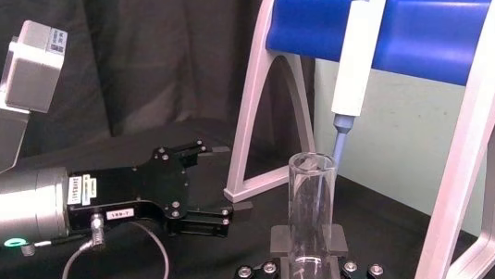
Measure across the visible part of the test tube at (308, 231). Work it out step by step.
Physical size: about 1.6 cm
Endpoints: (290, 231), (330, 231)
Size in the image = 330 - 290 = 40 px
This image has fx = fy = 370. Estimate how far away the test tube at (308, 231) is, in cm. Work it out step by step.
Distance from the camera = focal length * physical size / size in the image = 370 * 1.6 / 40 = 14.8 cm
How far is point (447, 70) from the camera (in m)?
0.29
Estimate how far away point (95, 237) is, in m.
0.28
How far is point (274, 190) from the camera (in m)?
0.54
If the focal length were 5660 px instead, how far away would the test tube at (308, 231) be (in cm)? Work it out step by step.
Distance from the camera = focal length * physical size / size in the image = 5660 * 1.6 / 40 = 226.4 cm
